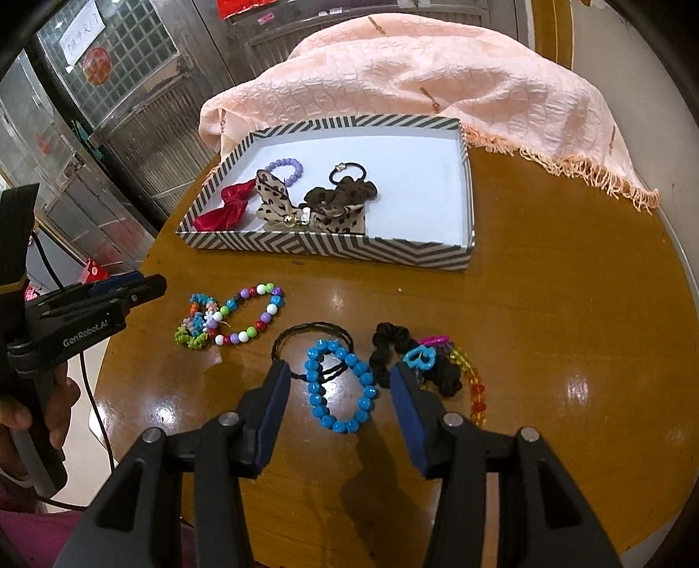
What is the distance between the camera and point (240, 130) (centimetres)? 36.9 cm.
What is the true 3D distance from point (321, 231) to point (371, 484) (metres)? 0.212 m.
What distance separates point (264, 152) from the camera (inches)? 15.3 in.
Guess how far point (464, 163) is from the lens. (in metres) 0.242 m.
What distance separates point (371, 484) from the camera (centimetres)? 15.2 cm.
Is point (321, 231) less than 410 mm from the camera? Yes.
